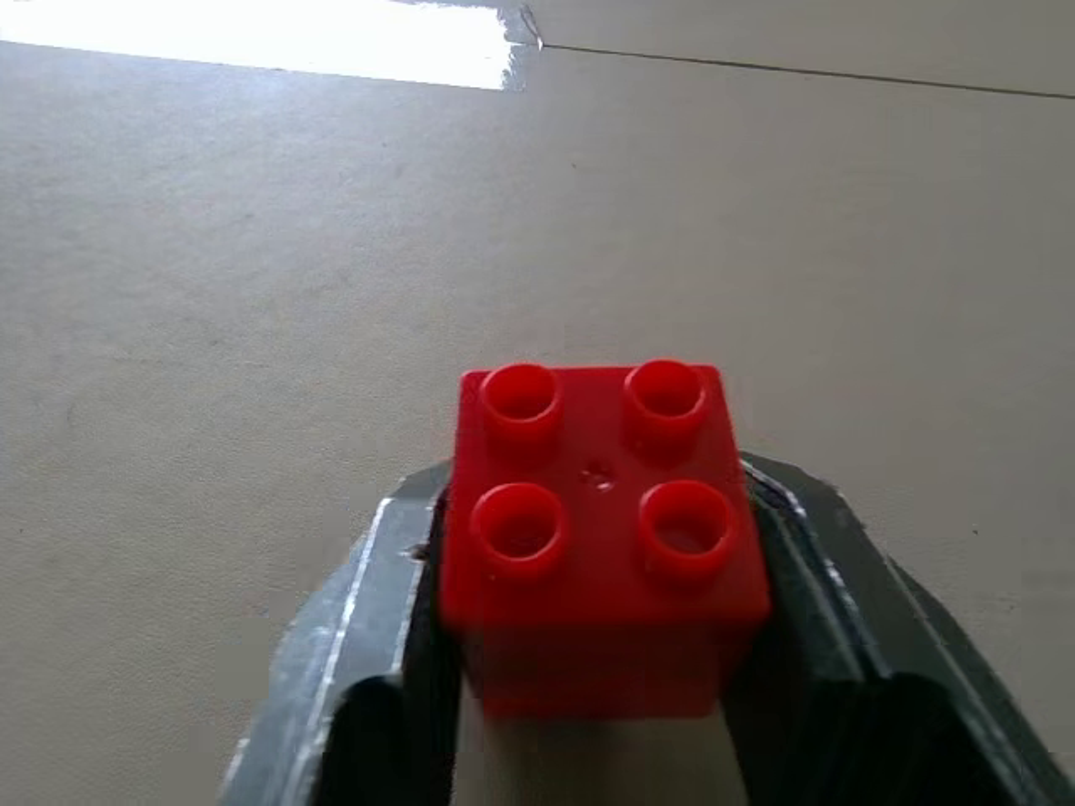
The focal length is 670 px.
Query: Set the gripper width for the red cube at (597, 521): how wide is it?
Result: 3.1cm
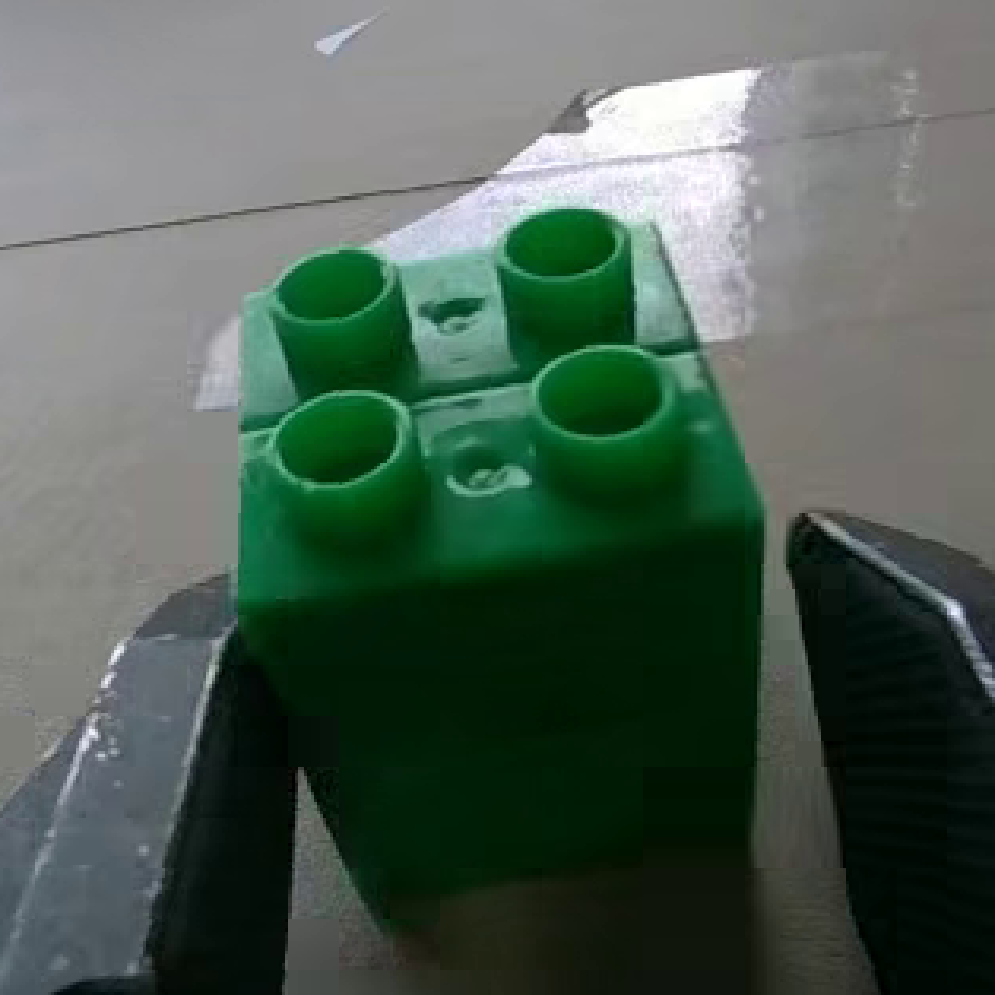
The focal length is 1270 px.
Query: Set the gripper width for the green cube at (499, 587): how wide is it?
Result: 3.1cm
